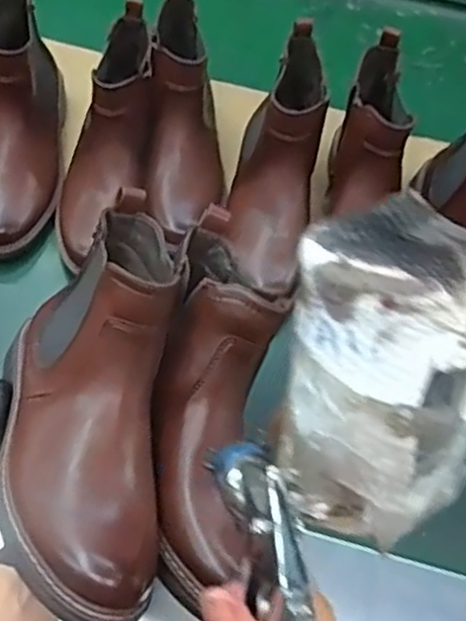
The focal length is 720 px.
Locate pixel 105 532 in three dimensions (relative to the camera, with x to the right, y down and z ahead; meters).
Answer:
(-0.074, 0.128, 0.421)

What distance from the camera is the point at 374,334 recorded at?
0.909 ft

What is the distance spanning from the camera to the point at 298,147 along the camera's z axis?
73.2 centimetres

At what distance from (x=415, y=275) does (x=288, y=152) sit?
478 mm

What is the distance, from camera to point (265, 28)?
100.9cm

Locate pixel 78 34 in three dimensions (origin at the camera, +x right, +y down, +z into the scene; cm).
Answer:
(-23.2, -41.3, 103.2)

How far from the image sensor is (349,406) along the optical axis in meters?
0.292

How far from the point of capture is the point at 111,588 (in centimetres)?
39.2

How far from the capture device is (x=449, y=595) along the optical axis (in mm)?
640

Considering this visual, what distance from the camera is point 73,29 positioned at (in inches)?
40.39

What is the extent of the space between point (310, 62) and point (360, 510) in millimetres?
541

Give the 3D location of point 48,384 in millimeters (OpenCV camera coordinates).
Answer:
(-118, 47, 453)

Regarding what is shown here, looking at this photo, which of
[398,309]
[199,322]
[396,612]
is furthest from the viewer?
[396,612]

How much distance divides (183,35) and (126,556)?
1.833 ft

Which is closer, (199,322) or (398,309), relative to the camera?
(398,309)

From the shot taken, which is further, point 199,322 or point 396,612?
point 396,612

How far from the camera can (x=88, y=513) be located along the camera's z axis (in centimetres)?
42.4

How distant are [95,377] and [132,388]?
2.4 cm

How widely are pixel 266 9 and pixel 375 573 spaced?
0.748 metres

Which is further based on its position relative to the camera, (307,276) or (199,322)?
(199,322)

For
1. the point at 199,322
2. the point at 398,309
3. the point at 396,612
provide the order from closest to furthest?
1. the point at 398,309
2. the point at 199,322
3. the point at 396,612

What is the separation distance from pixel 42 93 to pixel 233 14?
353 millimetres

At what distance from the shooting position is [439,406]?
11.31 inches
